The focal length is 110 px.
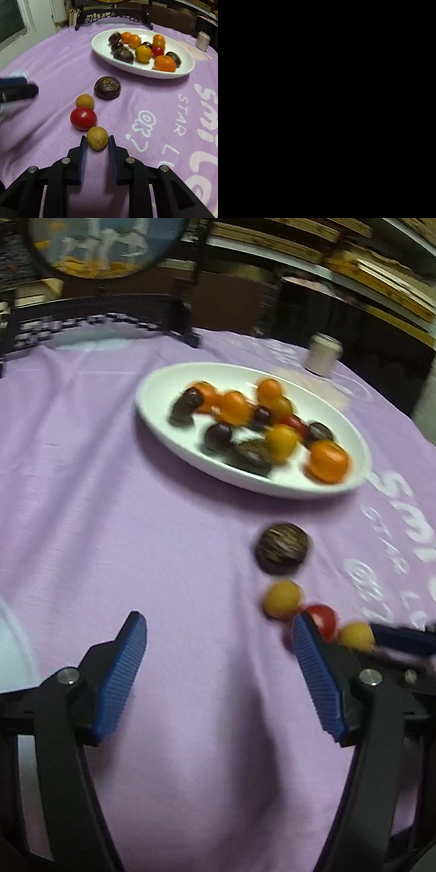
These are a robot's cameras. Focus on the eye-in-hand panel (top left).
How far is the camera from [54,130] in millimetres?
138

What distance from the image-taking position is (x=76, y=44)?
0.980 feet

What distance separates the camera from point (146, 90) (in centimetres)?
18.2

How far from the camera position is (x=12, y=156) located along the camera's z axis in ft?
0.35

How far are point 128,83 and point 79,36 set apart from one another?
32.2 centimetres

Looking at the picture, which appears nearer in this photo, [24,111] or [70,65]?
[24,111]

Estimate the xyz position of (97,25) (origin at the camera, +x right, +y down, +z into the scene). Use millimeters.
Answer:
(-46, -416, 451)

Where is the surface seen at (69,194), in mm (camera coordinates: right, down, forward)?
(-41, 93, 91)

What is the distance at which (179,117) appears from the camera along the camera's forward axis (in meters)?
0.15

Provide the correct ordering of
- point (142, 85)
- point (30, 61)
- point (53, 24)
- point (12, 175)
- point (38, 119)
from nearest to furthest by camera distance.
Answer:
point (12, 175), point (38, 119), point (142, 85), point (30, 61), point (53, 24)

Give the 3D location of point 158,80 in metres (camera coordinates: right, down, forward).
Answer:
(0.095, -0.053, 0.197)

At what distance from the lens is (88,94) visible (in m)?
0.18

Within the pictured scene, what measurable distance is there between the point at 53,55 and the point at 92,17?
1.255ft

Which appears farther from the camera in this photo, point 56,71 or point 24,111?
point 56,71

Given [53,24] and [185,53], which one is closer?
[185,53]

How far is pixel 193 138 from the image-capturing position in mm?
127

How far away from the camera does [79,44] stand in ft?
0.97

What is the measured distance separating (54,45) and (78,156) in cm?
38.9

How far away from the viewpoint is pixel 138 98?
0.17m

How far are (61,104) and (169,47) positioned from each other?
32.5 centimetres

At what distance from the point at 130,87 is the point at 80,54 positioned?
0.513ft

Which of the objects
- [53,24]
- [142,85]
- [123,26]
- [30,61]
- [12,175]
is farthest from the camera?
[53,24]
